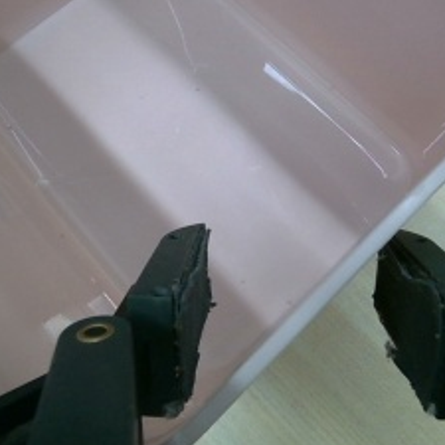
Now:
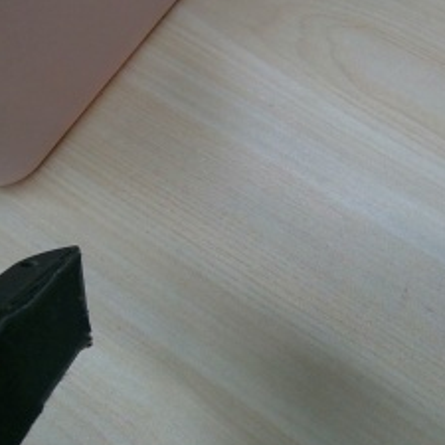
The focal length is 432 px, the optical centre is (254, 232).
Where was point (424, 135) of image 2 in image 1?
out of view
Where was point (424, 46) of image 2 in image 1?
out of view
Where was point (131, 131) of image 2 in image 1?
[318, 346]
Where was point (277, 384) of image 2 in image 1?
out of view
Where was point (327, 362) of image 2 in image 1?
out of view
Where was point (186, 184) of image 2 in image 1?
[364, 419]
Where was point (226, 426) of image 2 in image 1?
out of view
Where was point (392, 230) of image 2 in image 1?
out of view
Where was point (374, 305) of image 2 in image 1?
out of view
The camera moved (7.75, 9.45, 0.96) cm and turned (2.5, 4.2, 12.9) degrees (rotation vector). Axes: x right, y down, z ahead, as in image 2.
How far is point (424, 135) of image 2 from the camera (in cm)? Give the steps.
In image 1: out of view, so can't triangulate
Depth ≈ 17.3 cm
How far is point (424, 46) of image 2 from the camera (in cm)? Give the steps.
In image 1: out of view, so can't triangulate
Depth ≈ 18.6 cm
